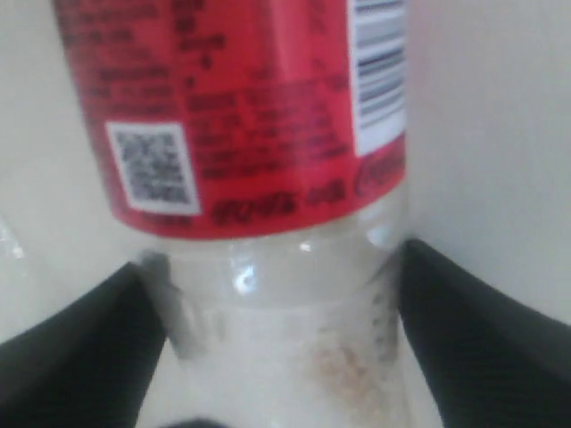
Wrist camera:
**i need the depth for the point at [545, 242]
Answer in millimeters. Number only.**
112

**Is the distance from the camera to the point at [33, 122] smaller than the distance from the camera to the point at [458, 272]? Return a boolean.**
false

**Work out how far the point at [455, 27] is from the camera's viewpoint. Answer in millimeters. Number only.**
103

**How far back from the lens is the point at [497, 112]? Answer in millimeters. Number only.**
106

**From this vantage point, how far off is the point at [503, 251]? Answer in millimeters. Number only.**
117

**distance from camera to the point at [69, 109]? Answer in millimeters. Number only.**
164

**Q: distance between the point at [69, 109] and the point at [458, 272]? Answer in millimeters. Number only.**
144

